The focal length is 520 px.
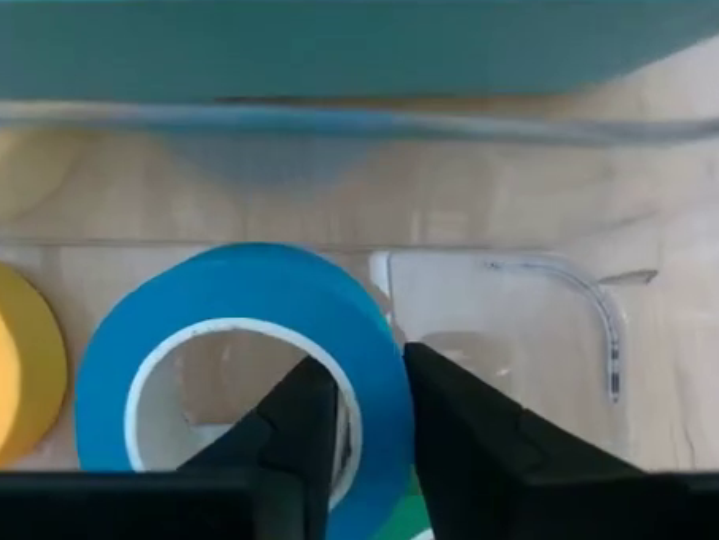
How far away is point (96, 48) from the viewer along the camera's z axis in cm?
9.3

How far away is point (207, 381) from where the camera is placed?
0.143 metres

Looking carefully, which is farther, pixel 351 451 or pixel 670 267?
pixel 670 267

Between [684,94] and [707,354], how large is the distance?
0.080 m

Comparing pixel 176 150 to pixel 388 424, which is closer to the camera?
pixel 388 424

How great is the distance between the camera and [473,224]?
0.156 meters

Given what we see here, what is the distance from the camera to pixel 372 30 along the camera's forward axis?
0.092 meters

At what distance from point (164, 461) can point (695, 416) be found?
0.155 meters

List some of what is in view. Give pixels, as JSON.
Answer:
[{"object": "glossy blue tape ring", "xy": [240, 345]}]

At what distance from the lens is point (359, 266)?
0.151 metres

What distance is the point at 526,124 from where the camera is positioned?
6.27 inches

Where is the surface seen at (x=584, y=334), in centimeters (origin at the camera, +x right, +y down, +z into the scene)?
(6.7, 1.9, 15.9)

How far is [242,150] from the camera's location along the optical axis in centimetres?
14.8

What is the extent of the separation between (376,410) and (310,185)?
0.081 meters

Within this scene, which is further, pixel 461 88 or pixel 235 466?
pixel 461 88

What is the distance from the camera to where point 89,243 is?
14.2 centimetres

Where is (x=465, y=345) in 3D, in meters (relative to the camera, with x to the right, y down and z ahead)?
(0.031, 0.022, 0.155)

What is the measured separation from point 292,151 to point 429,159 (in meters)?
0.041
